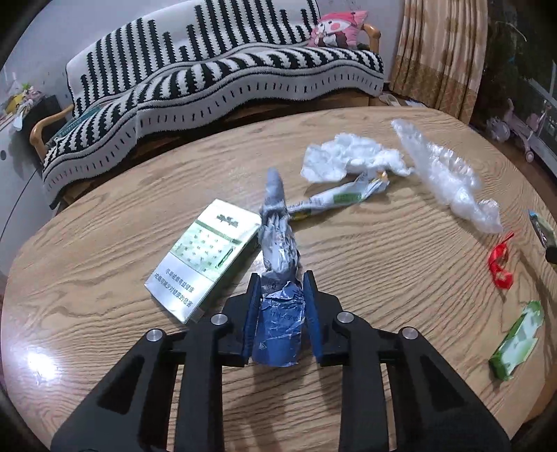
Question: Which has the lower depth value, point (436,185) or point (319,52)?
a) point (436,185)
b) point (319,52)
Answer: a

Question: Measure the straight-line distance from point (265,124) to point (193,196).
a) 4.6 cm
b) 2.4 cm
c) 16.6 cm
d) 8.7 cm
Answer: c

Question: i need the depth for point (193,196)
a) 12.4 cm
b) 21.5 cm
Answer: b

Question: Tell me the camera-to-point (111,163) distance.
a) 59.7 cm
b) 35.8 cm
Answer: a

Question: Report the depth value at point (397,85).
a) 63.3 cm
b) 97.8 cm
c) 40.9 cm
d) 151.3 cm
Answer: d

